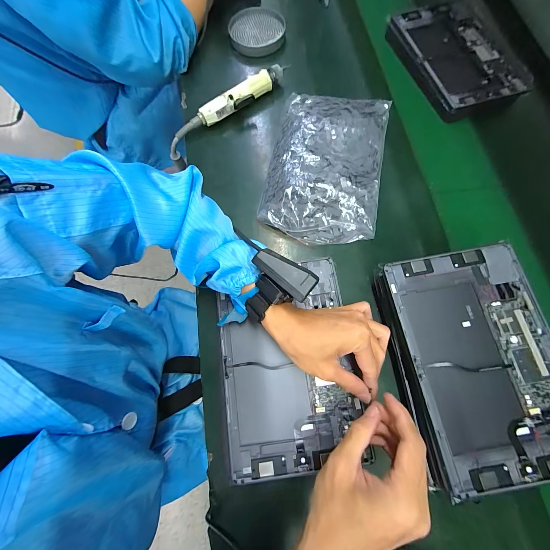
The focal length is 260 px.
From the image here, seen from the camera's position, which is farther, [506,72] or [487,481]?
[506,72]

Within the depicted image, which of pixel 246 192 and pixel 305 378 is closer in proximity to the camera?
pixel 305 378

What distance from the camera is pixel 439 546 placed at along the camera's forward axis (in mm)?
290

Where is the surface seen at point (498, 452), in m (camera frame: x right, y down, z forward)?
(0.238, 0.189, 0.276)

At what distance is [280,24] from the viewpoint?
531 mm

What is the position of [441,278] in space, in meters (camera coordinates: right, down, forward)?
(0.212, 0.004, 0.329)

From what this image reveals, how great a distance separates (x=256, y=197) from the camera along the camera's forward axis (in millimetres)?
421

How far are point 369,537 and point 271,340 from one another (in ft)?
0.667

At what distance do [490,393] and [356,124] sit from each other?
42.6 cm

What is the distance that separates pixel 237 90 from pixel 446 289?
46.8 centimetres

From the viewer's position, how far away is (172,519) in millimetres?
938

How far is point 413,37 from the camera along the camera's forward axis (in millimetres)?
508

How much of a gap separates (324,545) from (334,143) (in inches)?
19.39

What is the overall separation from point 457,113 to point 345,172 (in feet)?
0.834

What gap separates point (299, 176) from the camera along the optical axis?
15.97 inches

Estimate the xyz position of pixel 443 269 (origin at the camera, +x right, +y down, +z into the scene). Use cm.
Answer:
(21.6, -0.8, 33.2)

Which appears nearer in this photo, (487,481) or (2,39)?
(487,481)

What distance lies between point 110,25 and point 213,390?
56.6cm

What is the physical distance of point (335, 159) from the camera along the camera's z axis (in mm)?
418

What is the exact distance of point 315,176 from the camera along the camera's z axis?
0.404m

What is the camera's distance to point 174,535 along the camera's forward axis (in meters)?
0.923

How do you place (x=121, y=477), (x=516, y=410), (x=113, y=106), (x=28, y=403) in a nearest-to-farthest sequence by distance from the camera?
(x=28, y=403) < (x=121, y=477) < (x=516, y=410) < (x=113, y=106)

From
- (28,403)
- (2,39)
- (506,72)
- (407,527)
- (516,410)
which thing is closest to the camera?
(28,403)
